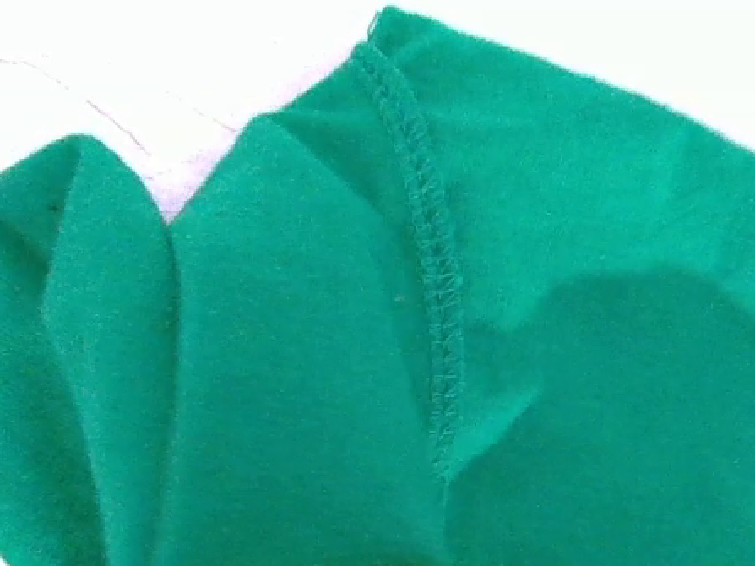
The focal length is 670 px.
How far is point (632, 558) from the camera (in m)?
0.14
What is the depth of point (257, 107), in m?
0.13
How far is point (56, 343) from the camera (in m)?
0.12
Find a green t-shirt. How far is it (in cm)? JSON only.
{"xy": [482, 326], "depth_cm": 13.7}
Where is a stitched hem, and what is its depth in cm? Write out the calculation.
Position in the image: (429, 218)
Edge pixels: (386, 55), (457, 415)
Span in the image = sqrt((457 - 386)^2 + (415 - 55)^2) = 367 px
Physical span: about 7.2 cm
Depth = focal length * physical span / span in the image = 670 * 7.2 / 367 = 13.1 cm
